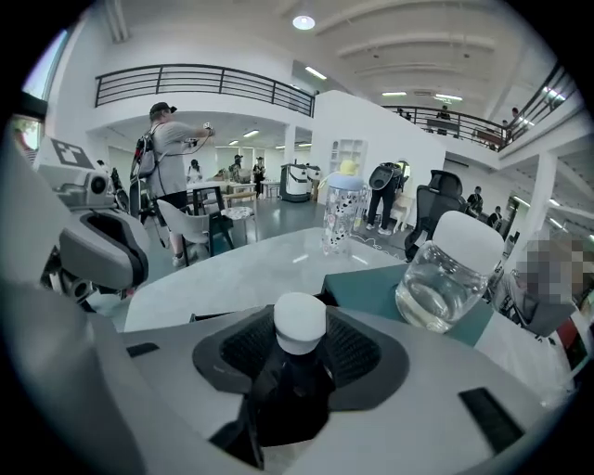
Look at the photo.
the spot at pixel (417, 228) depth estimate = 1114 mm
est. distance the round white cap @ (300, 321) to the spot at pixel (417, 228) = 1518 mm
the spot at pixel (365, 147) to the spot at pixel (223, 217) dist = 3683 mm
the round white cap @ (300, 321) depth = 100 mm
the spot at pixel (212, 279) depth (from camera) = 278 mm
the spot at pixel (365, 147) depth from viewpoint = 3012 mm
